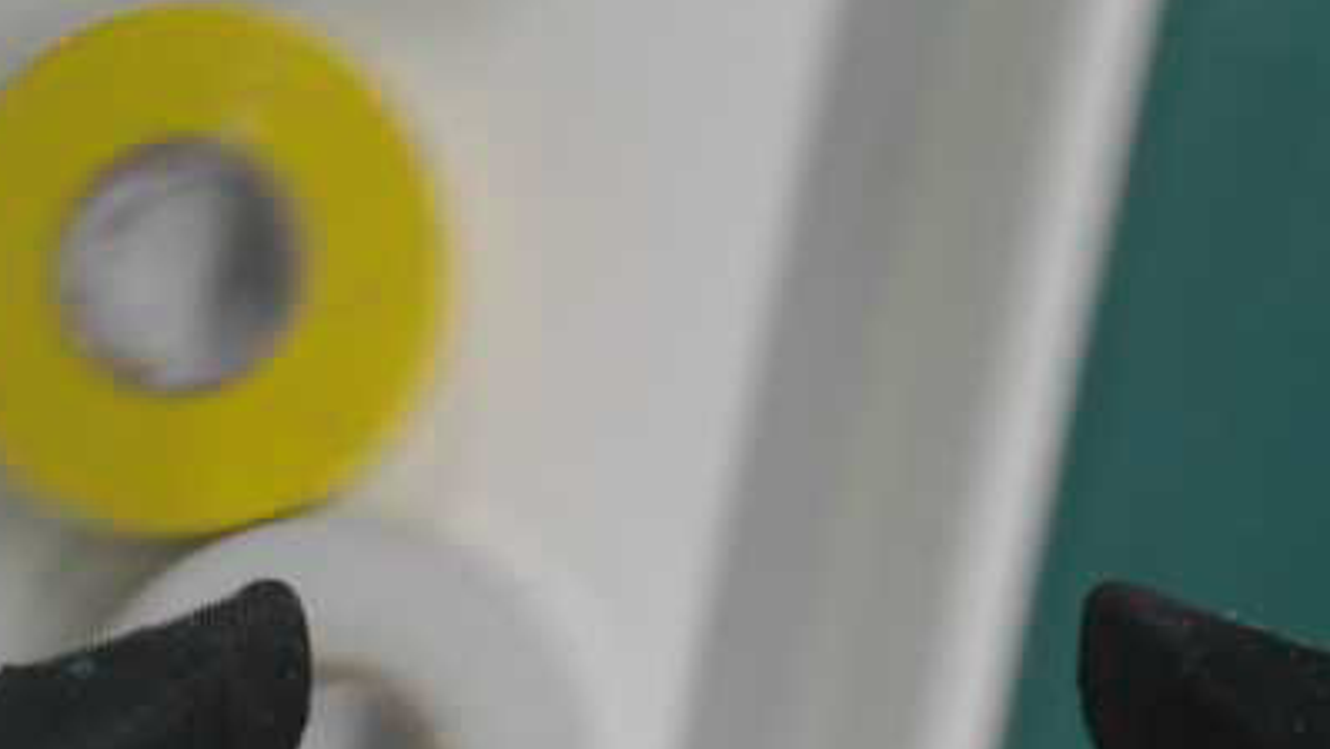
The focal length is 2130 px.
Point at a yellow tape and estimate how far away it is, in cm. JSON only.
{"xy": [245, 453], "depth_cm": 30.1}
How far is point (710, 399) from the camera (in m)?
0.32
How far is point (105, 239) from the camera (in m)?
0.31
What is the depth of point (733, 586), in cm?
31.9
